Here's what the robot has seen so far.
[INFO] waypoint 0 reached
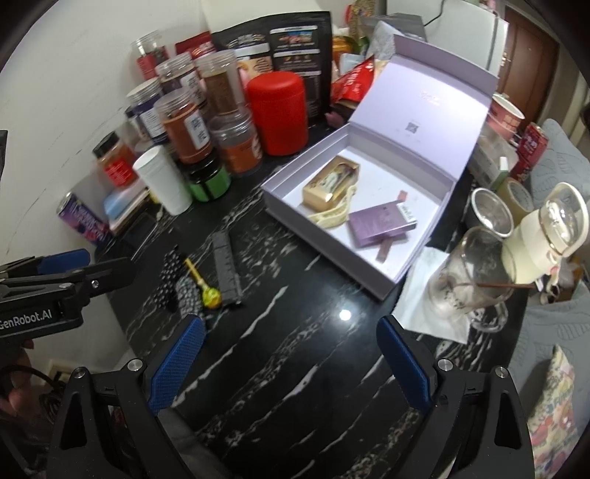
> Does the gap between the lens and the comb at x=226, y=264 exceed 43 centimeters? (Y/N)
N
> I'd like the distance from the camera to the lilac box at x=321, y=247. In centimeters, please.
30.2
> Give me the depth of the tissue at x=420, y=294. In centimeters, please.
26.6
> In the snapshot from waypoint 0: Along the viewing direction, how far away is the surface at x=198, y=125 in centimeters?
27.8
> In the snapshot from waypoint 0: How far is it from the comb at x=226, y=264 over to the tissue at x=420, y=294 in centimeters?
26.6
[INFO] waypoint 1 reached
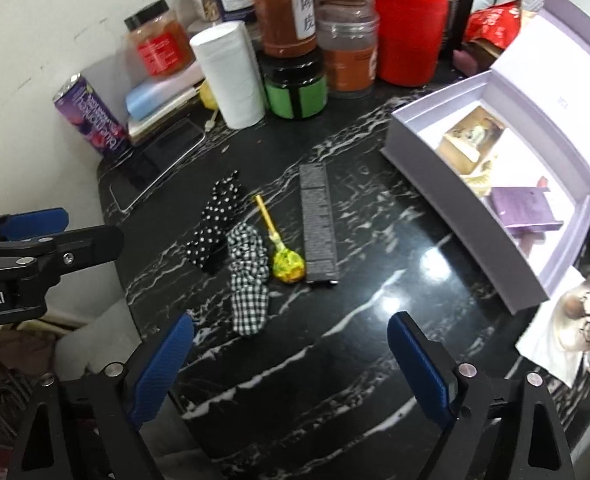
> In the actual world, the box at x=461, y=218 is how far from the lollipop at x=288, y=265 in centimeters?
16.0
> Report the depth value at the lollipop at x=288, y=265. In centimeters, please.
21.1
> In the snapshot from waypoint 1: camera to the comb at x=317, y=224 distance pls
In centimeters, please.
22.6
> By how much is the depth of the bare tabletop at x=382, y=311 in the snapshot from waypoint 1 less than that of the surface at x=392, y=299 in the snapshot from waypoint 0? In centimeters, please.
6.2
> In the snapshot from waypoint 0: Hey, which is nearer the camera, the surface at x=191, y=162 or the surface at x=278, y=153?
surface at x=191, y=162
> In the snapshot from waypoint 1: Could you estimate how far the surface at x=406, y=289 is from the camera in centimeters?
21.4
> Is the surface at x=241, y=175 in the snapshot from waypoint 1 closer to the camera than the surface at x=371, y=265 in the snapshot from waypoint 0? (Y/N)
N
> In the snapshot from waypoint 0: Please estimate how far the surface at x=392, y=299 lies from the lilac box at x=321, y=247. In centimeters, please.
11.9
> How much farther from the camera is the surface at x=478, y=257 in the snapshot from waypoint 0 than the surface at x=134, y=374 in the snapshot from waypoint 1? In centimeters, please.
14.0
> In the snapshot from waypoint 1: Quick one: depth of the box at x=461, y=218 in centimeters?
20.8
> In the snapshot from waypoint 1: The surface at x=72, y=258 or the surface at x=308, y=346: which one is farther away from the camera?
surface at x=308, y=346
